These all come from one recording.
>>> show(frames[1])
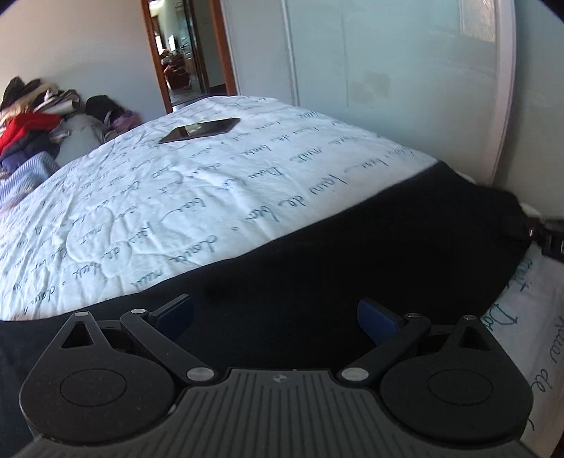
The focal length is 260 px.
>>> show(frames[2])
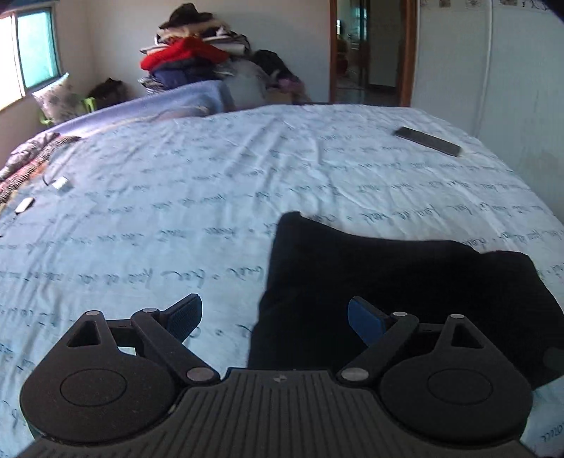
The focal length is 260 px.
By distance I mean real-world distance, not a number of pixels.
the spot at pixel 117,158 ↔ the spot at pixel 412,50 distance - 66 in
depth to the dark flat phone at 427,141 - 19 in
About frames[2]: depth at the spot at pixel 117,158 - 20 in
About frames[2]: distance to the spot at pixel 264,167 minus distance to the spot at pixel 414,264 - 8 in
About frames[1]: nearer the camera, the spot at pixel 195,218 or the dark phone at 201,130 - The spot at pixel 195,218
